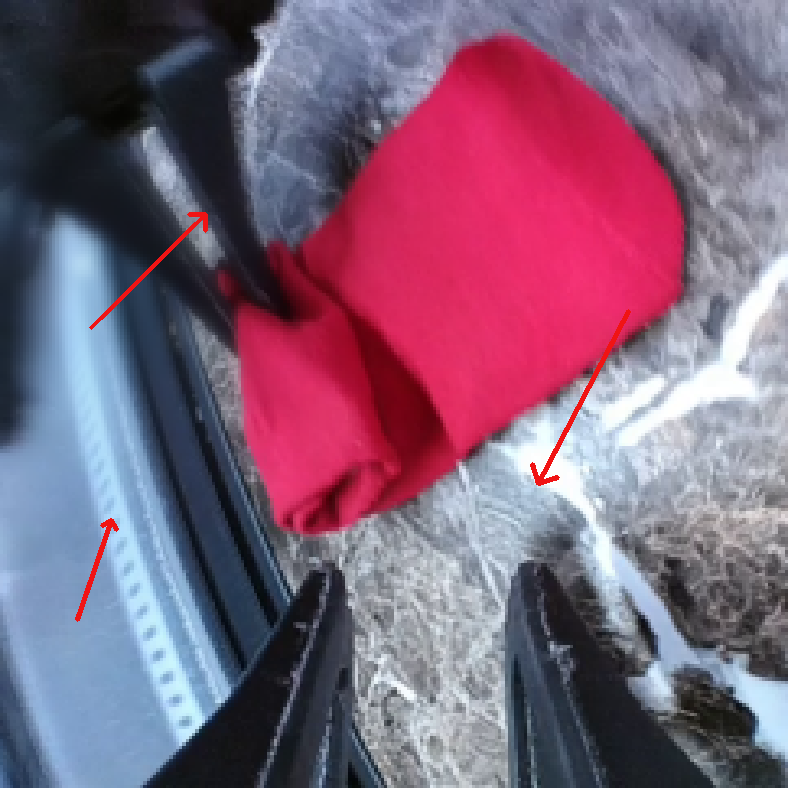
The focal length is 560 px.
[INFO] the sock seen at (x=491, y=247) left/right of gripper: right
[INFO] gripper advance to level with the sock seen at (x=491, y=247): 0.068 metres
